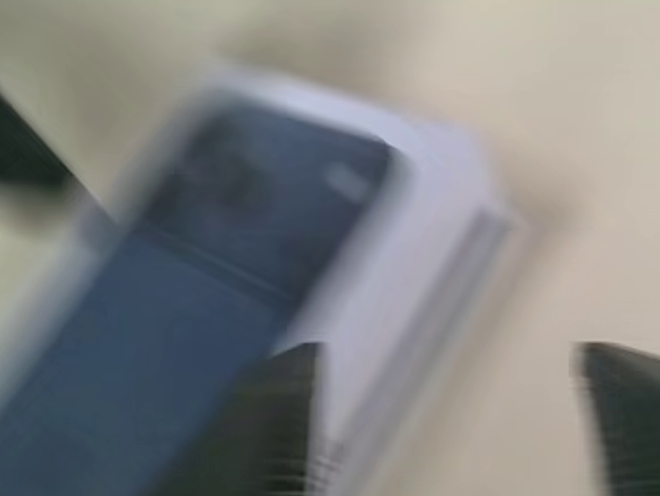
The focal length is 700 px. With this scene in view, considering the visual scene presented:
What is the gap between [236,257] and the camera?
0.561 ft

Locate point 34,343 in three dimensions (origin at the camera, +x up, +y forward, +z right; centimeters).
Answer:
(-2.4, 17.8, -7.3)

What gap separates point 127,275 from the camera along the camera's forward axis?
0.587ft

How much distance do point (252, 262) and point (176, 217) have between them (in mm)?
27

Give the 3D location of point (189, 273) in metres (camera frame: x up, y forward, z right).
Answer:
(-0.007, 0.174, -0.034)

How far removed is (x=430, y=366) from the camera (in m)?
0.17

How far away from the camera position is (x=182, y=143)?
190 mm

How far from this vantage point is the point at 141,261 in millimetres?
179

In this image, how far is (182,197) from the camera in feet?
0.60

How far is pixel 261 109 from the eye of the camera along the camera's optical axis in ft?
0.62

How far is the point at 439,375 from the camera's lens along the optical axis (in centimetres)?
17.1

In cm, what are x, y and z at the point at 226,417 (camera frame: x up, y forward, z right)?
(-2.0, 8.1, -1.2)

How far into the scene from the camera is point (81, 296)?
0.18 meters
